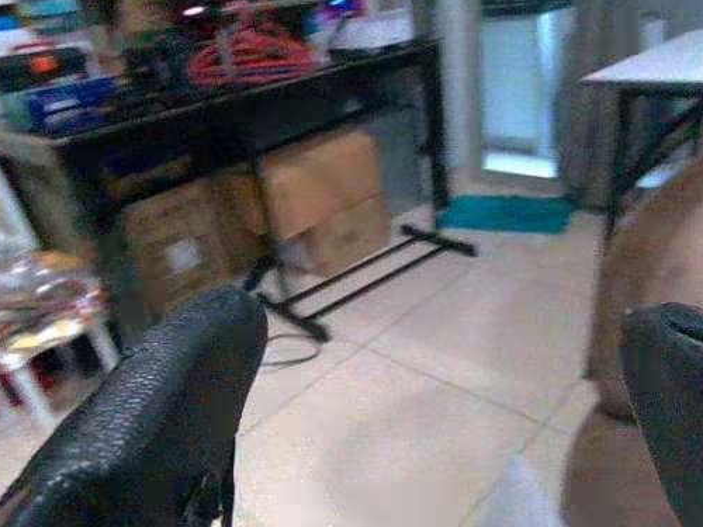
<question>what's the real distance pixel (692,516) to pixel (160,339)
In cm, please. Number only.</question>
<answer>7.8</answer>
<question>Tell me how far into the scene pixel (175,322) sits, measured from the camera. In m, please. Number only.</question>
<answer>0.083</answer>
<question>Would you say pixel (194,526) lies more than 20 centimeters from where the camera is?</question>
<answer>No</answer>
